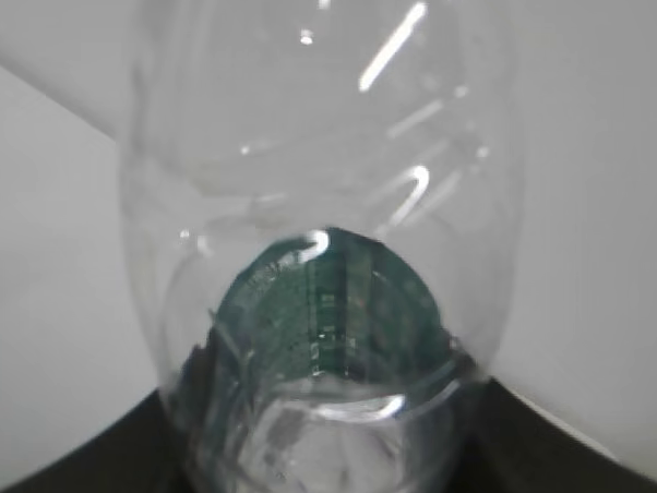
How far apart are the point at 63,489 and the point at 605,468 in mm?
64

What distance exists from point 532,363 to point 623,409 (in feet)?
0.290

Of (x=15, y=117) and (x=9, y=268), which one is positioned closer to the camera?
(x=9, y=268)

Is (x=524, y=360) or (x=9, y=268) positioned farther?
(x=524, y=360)

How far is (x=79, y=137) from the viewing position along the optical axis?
19.69 inches

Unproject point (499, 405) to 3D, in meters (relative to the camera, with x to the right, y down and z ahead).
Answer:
(0.026, 0.024, 0.083)

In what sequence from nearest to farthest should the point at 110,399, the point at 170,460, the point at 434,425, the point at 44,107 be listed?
the point at 170,460
the point at 434,425
the point at 110,399
the point at 44,107

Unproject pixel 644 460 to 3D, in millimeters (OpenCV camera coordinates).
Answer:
(298, 202, 517)

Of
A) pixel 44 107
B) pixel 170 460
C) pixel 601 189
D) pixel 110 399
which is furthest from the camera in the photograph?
pixel 44 107

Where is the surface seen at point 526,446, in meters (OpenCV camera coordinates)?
(0.026, 0.026, 0.072)

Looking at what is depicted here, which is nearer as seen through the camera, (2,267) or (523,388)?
(2,267)

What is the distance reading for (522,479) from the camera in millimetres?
64

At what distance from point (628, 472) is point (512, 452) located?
0.013 metres

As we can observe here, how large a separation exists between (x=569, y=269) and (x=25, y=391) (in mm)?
404

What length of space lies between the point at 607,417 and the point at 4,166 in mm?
567

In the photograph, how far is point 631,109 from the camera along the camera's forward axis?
1.238 feet

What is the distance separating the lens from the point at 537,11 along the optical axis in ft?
1.196

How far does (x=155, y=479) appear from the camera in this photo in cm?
6.5

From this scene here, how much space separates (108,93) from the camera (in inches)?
20.79

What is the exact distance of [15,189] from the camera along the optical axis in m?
0.415

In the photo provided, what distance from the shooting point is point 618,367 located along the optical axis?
0.481 m

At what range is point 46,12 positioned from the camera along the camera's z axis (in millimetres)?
504
